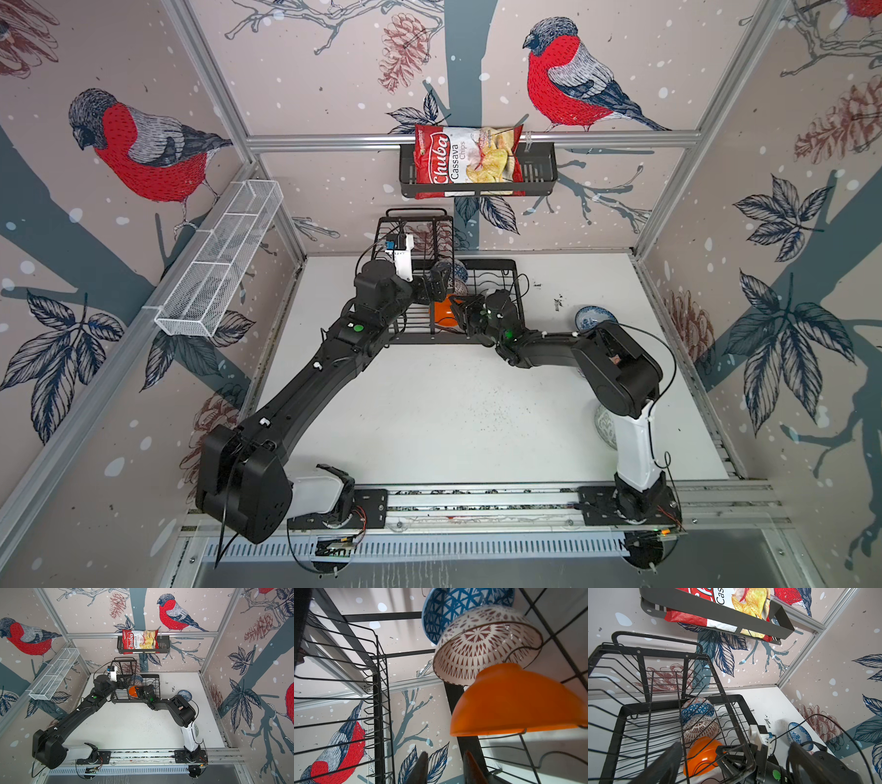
To be in line with the radial-patterned bowl @ (480, 653), the fingertips should slide 5 centimeters to the right.
Relative to the camera, the dark blue geometric bowl @ (453, 601) sits at a depth of 14 centimeters.
Counting only the direction the gripper points, the radial-patterned bowl @ (480, 653) is ahead of the jaw tips by 12 centimeters.
The sideways and vertical offset from the gripper's axis to the dark blue geometric bowl @ (453, 601) is 1 centimeter to the right and 10 centimeters up.
According to the wrist camera, the radial-patterned bowl @ (480, 653) sits relative to the claw's center line at 4 centimeters up.
